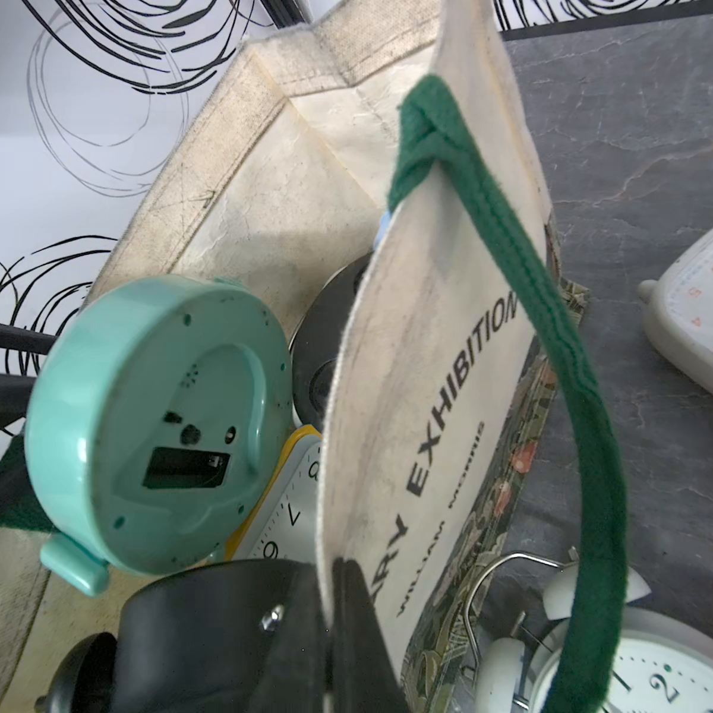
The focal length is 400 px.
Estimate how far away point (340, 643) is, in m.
0.070
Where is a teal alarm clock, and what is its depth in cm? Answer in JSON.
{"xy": [109, 426], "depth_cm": 13.2}
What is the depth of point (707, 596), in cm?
20.5
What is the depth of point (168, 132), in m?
0.569
